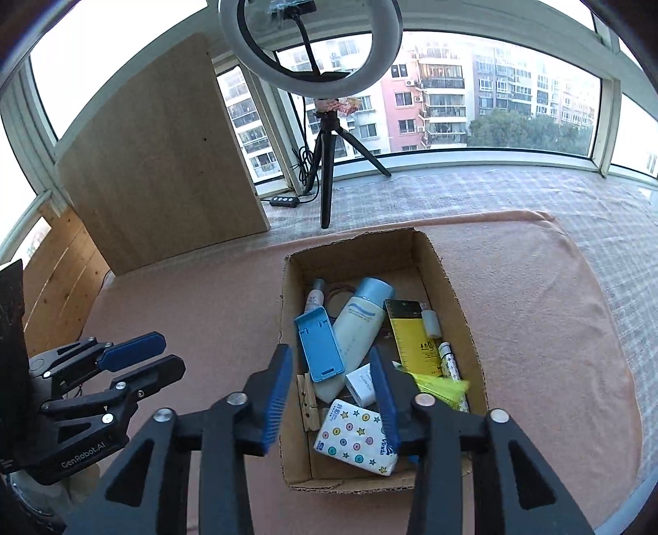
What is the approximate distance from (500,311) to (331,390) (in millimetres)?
221

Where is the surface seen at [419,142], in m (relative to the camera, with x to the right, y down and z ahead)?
(0.197, -0.318, 0.473)

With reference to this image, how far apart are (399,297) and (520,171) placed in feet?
1.539

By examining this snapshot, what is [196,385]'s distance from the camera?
0.983 feet

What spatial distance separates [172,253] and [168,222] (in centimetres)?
8.7

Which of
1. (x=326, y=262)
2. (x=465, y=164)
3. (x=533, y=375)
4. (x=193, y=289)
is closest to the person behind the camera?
(x=533, y=375)

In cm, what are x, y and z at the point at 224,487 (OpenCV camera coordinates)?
(-2.5, 4.8, 4.3)

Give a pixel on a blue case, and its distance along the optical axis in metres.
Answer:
[321,348], 0.257 metres

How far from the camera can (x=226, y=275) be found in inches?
16.35

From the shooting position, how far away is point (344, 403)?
0.700 feet

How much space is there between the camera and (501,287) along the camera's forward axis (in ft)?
0.910

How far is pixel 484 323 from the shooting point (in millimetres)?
258

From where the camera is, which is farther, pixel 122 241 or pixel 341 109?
pixel 122 241

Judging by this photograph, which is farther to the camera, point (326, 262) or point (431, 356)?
point (326, 262)

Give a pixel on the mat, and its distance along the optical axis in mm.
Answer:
[543,329], 226 mm

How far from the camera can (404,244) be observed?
0.303 m

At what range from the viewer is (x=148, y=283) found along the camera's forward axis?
1.587 ft

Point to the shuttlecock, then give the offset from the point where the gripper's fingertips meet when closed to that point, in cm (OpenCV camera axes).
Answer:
(442, 387), offset (8.5, 4.1, 4.0)

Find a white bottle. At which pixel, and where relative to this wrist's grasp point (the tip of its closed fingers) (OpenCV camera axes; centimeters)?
[358, 325], offset (2.8, 0.5, 13.2)

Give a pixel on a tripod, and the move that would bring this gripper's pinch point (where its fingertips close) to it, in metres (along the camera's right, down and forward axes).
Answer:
(325, 165), offset (-0.009, -0.233, 0.252)

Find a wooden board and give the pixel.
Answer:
(161, 165)

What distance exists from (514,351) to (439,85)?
1.683ft

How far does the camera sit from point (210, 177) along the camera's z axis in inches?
15.36
